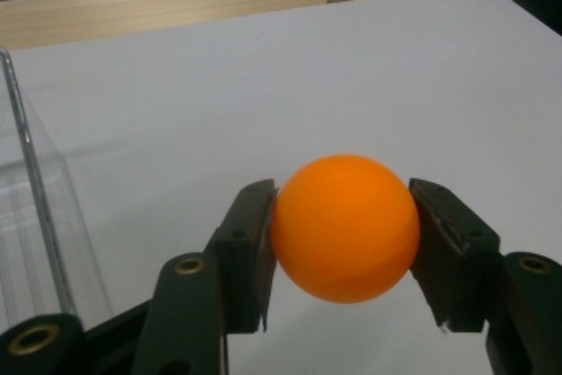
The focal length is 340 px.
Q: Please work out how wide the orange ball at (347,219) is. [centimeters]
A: 3.5 centimeters
